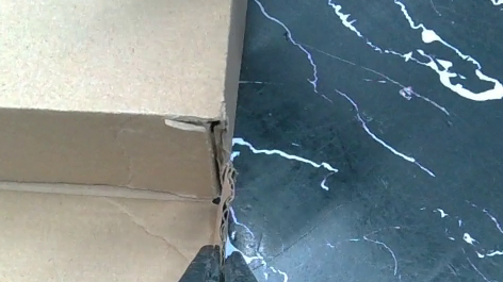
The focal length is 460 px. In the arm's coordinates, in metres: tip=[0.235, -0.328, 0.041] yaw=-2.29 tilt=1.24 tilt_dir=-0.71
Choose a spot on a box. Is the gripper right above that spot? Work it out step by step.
Box: pixel (13, 72)
Spot straight below the gripper: (224, 275)
Error right in the picture: about -0.058 m
Error up in the picture: about 0.045 m
Picture right, in the arm's axes = (cos(yaw), sin(yaw)) = (cos(-2.29), sin(-2.29)) = (-0.659, -0.752)
Picture up, in the arm's axes = (-sin(yaw), cos(yaw)) = (0.752, -0.659)
Move = error right * picture right + error up * picture up = -0.058 * (-0.659, -0.752) + 0.045 * (0.752, -0.659) = (0.072, 0.014) m
Goal = tip + move = (0.235, -0.328) + (0.072, 0.014) = (0.307, -0.314) m
Length of the move = sqrt(0.072^2 + 0.014^2) = 0.073 m
Lined up (within 0.02 m)? 0.073 >= 0.02, so no
